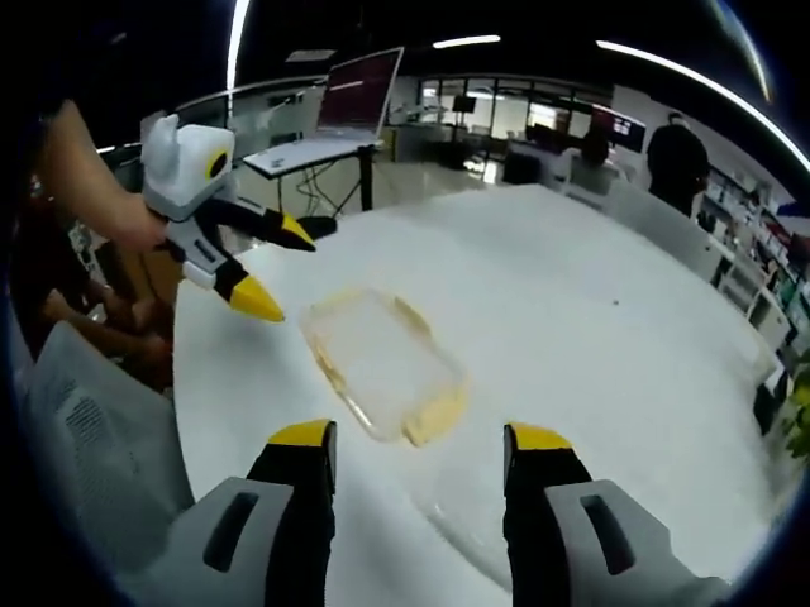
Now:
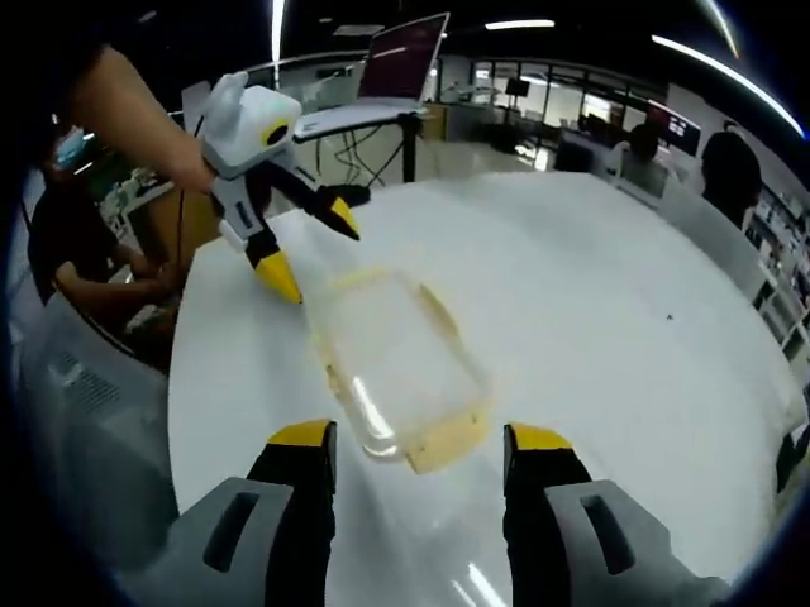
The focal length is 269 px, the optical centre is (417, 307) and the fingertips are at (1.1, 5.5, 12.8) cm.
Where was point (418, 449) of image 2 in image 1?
[410, 432]
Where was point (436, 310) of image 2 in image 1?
[411, 318]
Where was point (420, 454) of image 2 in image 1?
[412, 436]
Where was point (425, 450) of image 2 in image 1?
[416, 432]
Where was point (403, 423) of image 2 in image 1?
[393, 414]
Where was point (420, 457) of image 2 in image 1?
[413, 438]
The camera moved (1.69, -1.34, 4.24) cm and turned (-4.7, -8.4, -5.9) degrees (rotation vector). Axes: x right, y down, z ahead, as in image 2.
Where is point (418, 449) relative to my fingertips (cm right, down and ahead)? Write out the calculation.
Match in image 1: (410, 432)
Lens distortion: too large to triangulate
Depth ≈ 16.1 cm
Right of the camera ≈ 0.1 cm
Down from the camera ≈ 9.5 cm
From the fingertips = (right, down, depth) - fingertips = (0.1, 9.5, 16.1) - (1.1, 5.5, 12.8) = (-1.0, 4.0, 3.3) cm
Between the fingers? no
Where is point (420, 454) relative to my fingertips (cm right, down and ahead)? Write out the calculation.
Match in image 1: (412, 436)
Lens distortion: too large to triangulate
Depth ≈ 15.8 cm
Right of the camera ≈ 0.2 cm
Down from the camera ≈ 9.7 cm
From the fingertips = (right, down, depth) - fingertips = (0.2, 9.7, 15.8) - (1.1, 5.5, 12.8) = (-0.9, 4.2, 3.0) cm
Between the fingers? no
